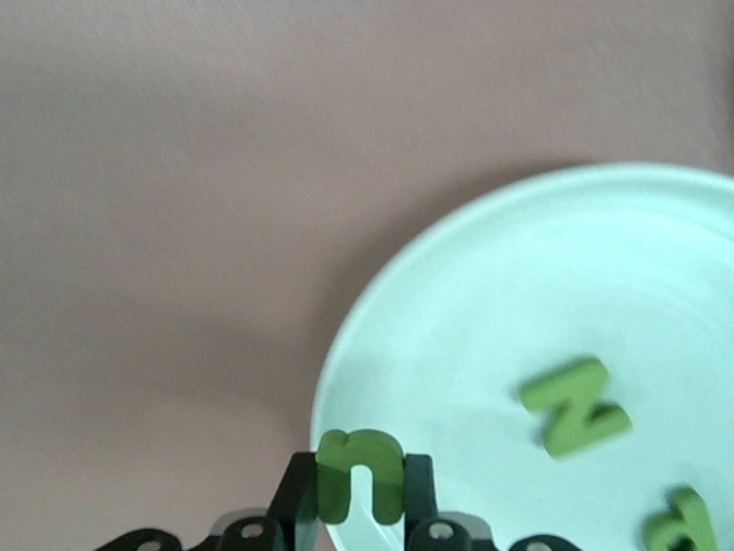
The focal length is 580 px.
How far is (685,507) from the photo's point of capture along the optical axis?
0.206m

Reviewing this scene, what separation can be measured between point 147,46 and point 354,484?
6.68 inches

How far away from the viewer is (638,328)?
197 mm

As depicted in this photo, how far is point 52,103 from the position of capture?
0.207 m

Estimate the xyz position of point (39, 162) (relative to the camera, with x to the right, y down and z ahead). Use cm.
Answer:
(-11.8, -4.1, 21.3)

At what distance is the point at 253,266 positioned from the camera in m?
0.213

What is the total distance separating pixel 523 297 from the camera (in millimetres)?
199

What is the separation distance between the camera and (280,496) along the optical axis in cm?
13.7

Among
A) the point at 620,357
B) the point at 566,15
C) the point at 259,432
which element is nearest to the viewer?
the point at 566,15

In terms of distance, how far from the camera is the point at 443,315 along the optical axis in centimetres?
20.1

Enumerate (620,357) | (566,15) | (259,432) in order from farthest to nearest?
(259,432)
(620,357)
(566,15)

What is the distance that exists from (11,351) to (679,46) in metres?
0.267

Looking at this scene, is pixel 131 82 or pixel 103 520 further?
pixel 103 520

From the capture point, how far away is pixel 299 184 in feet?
0.668

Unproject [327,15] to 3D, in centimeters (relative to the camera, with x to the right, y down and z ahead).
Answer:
(-1.3, -8.4, 18.9)

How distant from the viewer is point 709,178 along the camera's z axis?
0.526 ft

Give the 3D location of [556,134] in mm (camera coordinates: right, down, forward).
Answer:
(63, -47, 189)

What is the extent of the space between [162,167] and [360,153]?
0.071 metres

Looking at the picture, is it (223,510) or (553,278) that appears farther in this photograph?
(223,510)

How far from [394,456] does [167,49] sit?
152 millimetres

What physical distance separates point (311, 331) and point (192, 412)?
6.0 cm

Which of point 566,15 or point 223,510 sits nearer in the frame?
point 566,15

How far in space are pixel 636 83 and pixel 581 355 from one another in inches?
3.69
